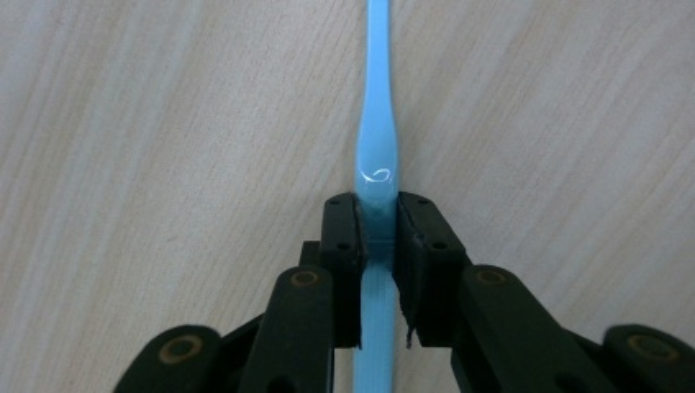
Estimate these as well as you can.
From the viewpoint of this photo, the wood-grain worktop at x=166, y=164 is 10.9 cm away.
The light blue toothbrush at x=377, y=156 and the wood-grain worktop at x=166, y=164 are 6.5 cm apart.
Between the light blue toothbrush at x=377, y=156 and the spot at pixel x=92, y=239, the object deeper in the scene is the spot at pixel x=92, y=239.
The spot at pixel x=507, y=279 sits 6.7 cm from the camera.
The camera's distance to the spot at pixel x=81, y=54 comes out to 10.2 cm.
